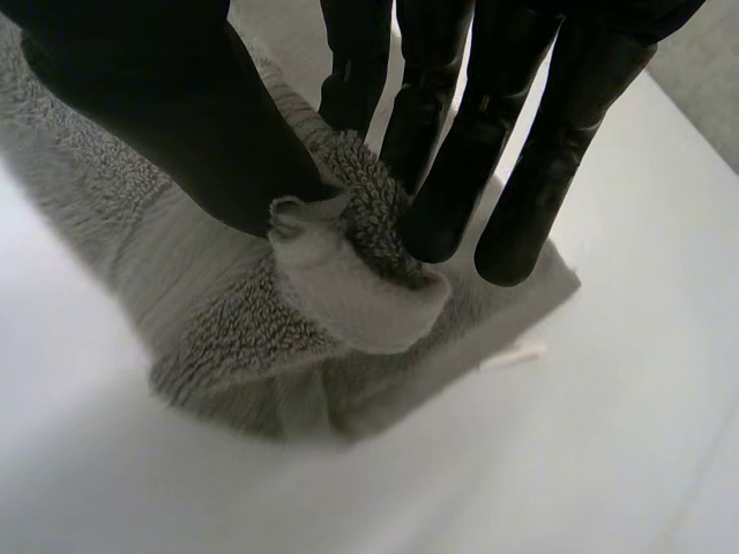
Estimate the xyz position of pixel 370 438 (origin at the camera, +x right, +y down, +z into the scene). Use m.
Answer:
(0.002, 0.071, 0.195)

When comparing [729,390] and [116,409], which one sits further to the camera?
[729,390]

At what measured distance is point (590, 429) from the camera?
0.247 meters

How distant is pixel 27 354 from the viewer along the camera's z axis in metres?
0.161

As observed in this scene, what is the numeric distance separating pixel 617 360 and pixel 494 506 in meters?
0.135

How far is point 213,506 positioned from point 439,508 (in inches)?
3.66

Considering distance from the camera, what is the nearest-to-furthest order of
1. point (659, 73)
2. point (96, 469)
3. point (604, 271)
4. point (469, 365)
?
point (96, 469) → point (469, 365) → point (604, 271) → point (659, 73)

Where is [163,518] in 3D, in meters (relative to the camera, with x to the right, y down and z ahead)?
(-0.071, 0.086, 0.158)

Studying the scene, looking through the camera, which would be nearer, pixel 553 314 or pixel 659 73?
pixel 553 314

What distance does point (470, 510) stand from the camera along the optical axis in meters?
0.198

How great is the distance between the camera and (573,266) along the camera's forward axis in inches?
11.97

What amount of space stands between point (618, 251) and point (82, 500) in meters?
0.352

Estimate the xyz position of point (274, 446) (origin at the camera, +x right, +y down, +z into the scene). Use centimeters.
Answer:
(-3.6, 6.9, 18.0)

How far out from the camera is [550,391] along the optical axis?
24.6 cm

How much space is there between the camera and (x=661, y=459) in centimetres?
26.0

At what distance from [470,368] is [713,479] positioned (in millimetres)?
179

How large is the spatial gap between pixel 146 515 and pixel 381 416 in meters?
0.097

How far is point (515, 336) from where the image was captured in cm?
25.2

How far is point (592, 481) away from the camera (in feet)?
0.764

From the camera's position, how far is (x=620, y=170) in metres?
0.405

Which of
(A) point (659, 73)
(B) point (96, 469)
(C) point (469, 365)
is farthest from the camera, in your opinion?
(A) point (659, 73)

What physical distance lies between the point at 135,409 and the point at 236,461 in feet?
0.138

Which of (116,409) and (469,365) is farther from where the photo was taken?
(469,365)
